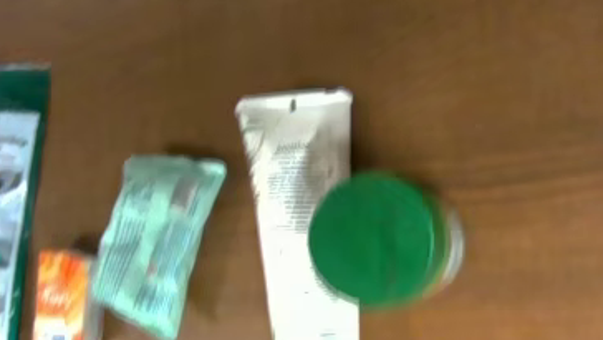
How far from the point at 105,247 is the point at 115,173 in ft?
0.27

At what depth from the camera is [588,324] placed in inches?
10.95

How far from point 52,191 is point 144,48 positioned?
146mm

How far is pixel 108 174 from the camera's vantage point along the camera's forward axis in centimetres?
45.6

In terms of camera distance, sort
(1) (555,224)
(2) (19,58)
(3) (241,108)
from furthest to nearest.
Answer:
(2) (19,58)
(3) (241,108)
(1) (555,224)

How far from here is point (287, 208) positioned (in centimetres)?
33.3

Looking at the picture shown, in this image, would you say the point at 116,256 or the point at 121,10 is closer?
the point at 116,256

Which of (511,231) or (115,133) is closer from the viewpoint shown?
(511,231)

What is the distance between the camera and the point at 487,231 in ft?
1.02

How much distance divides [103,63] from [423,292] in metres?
0.35

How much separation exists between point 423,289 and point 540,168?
11.4cm

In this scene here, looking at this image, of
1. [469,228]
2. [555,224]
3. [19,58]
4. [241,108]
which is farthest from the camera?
[19,58]

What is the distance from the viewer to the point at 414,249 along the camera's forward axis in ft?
0.81

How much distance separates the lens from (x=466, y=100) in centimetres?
32.9

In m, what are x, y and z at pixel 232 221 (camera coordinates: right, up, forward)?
(-0.048, -0.038, 0.396)

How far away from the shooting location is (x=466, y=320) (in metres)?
0.31

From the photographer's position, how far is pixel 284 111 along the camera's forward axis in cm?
36.1

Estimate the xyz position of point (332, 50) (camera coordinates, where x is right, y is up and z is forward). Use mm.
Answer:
(22, 82, 378)

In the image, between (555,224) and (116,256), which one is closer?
(555,224)

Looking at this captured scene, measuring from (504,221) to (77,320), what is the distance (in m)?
0.32

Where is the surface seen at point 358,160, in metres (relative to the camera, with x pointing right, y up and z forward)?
(0.039, 0.006, 0.357)

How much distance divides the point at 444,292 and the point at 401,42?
164 mm

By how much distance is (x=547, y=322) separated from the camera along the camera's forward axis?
0.946 feet
